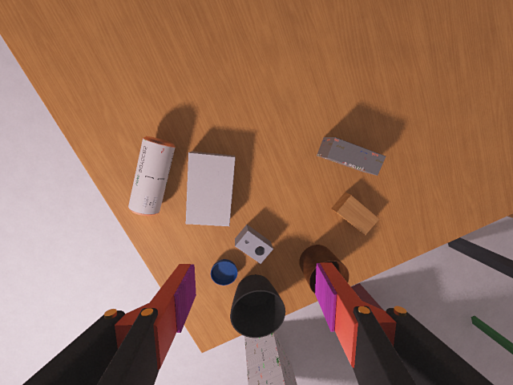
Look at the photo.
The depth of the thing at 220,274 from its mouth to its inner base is 1.4 centimetres.
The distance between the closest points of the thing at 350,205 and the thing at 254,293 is 20.1 centimetres.
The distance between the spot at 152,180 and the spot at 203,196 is 8.9 centimetres.
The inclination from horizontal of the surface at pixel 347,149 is 0°.
